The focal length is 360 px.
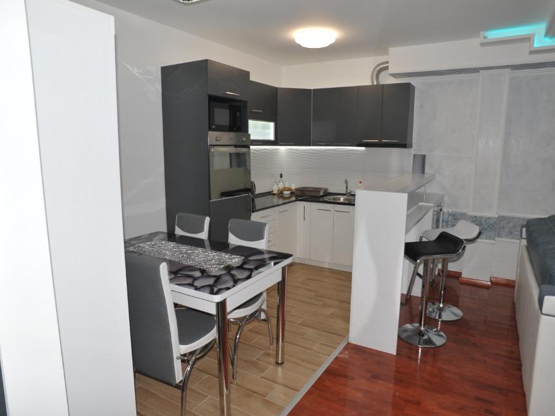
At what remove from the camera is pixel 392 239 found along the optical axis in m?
2.83

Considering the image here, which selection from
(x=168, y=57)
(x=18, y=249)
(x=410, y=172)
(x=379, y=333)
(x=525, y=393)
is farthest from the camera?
(x=410, y=172)

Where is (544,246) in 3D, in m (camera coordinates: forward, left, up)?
(2.71, -2.09, -0.30)

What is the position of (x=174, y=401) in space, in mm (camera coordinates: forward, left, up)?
(2410, 678, -1280)

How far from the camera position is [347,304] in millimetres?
3785

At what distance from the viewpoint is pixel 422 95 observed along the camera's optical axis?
464 cm

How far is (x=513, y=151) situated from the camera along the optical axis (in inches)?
168

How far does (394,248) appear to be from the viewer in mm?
2827

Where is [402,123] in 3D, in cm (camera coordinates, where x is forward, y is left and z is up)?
(446, -159, 107)

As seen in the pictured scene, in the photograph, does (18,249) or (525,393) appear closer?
(18,249)

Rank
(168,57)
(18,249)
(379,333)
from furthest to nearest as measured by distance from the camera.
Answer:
1. (168,57)
2. (379,333)
3. (18,249)

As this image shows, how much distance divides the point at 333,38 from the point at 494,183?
2.64 m

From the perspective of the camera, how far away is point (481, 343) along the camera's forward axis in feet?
10.1

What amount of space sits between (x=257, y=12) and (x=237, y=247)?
2.17 m

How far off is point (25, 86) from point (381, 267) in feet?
8.37

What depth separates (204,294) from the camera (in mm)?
1958

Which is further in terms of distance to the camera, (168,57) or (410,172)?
(410,172)

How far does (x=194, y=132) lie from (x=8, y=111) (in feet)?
8.56

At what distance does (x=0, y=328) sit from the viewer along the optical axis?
3.62 ft

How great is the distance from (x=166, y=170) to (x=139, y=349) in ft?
7.42

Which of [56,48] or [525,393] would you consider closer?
[56,48]

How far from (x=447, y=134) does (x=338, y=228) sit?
1859 millimetres

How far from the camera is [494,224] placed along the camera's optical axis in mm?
4361
